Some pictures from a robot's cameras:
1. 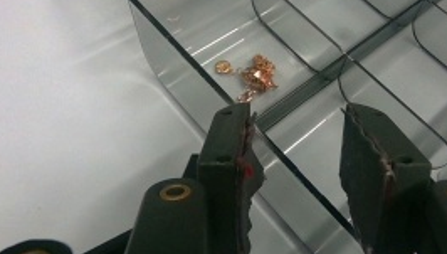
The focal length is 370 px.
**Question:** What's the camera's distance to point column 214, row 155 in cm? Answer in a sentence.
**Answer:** Seen from the camera, point column 214, row 155 lies at a depth of 7.7 centimetres.

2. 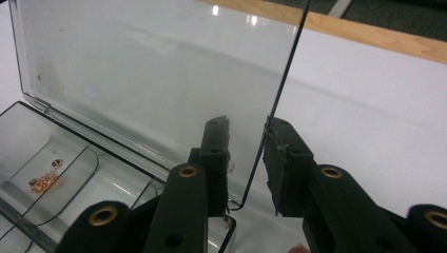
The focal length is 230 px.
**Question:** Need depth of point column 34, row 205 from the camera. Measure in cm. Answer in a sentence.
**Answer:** Seen from the camera, point column 34, row 205 lies at a depth of 16.7 centimetres.

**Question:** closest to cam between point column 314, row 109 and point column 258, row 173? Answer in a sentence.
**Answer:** Of point column 314, row 109 and point column 258, row 173, the lower depth value goes to point column 258, row 173.

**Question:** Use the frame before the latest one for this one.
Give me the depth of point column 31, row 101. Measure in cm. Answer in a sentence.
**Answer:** In camera coordinates, point column 31, row 101 has a depth of 16.5 centimetres.

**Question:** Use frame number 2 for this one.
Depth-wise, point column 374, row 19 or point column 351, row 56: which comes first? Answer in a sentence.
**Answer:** When point column 374, row 19 and point column 351, row 56 are compared by distance to the camera, the closer is point column 351, row 56.

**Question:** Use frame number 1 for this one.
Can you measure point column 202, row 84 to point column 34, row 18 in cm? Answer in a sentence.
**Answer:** The real-world distance between point column 202, row 84 and point column 34, row 18 is approximately 11.1 centimetres.

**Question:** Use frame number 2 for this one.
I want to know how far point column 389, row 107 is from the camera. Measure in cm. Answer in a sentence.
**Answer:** The distance between the lens and point column 389, row 107 is 19.8 centimetres.

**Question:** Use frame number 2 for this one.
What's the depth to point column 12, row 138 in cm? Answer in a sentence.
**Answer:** The z-distance from the camera to point column 12, row 138 is 20.5 centimetres.

